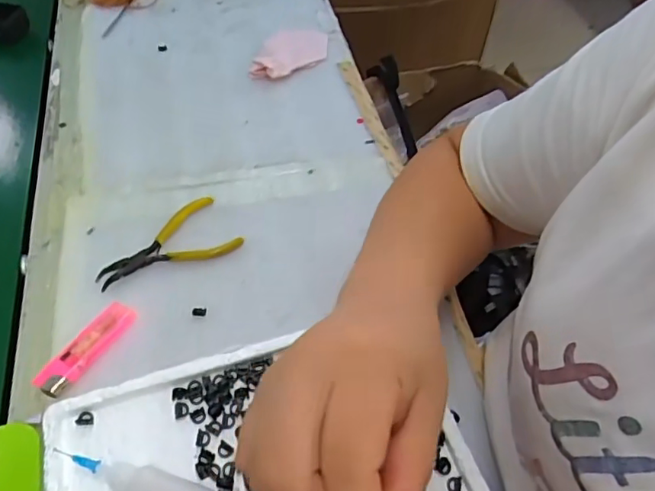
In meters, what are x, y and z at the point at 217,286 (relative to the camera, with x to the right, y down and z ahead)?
(-0.090, 0.033, 0.444)

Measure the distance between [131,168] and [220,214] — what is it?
0.10 m

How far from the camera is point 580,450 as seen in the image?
0.24 meters

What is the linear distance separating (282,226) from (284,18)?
0.32m

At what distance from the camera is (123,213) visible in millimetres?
483

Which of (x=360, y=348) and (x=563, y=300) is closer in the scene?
(x=360, y=348)

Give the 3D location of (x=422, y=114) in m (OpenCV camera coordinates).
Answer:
(0.193, -0.266, 1.107)

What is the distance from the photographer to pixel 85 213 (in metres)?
0.48

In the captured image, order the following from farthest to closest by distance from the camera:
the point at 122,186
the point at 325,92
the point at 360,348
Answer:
the point at 325,92 > the point at 122,186 > the point at 360,348

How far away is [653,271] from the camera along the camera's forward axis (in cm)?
22.7

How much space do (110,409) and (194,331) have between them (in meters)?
0.09

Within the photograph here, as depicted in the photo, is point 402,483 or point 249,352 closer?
point 402,483

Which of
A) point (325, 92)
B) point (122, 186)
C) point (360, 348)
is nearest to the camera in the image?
point (360, 348)

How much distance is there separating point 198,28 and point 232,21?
0.143 feet

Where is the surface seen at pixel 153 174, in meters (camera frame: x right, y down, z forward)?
(-0.162, -0.066, 0.506)

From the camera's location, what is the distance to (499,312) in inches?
33.81

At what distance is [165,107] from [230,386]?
0.32m

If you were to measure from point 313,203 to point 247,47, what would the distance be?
0.25m

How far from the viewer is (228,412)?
363 mm

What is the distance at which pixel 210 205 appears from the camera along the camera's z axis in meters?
0.49

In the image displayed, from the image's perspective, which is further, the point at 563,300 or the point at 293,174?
the point at 293,174

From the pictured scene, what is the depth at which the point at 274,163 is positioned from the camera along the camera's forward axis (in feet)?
1.71

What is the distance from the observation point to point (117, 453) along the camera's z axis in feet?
1.13
